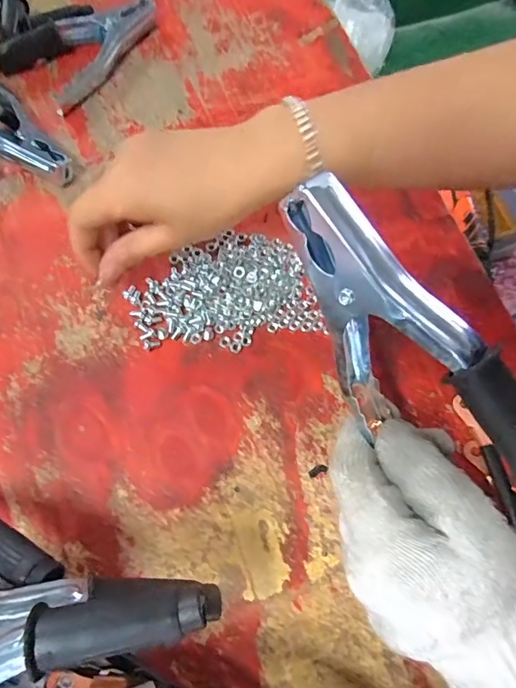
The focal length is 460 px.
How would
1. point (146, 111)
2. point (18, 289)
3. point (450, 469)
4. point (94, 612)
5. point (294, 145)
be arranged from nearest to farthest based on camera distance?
1. point (94, 612)
2. point (450, 469)
3. point (294, 145)
4. point (18, 289)
5. point (146, 111)

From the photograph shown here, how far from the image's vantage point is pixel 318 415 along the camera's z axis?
308 millimetres

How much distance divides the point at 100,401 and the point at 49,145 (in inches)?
8.21

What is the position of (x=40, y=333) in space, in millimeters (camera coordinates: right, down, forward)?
(-154, -7, 313)

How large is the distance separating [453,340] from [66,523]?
24.0 centimetres

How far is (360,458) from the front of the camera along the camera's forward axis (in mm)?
206

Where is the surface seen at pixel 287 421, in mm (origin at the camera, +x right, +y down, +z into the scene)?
(19, 53, 305)

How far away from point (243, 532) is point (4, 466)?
0.521 ft

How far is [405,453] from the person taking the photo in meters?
0.203

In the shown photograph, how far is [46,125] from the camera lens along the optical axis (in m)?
0.385

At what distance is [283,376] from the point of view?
31.5 centimetres

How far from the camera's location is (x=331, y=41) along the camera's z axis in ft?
1.472

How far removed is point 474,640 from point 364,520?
0.189 feet

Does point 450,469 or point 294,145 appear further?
point 294,145

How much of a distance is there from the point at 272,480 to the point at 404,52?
6.753 ft

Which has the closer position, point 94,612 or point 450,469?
point 94,612

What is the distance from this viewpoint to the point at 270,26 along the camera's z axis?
0.454 metres

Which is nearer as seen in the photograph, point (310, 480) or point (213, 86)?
point (310, 480)

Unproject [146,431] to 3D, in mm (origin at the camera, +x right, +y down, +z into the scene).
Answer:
(-74, 59, 294)

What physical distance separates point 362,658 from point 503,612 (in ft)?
0.382

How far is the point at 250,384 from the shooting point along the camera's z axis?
12.27 inches

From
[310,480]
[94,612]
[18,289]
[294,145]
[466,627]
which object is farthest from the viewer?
[18,289]

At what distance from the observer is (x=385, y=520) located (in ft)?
0.624
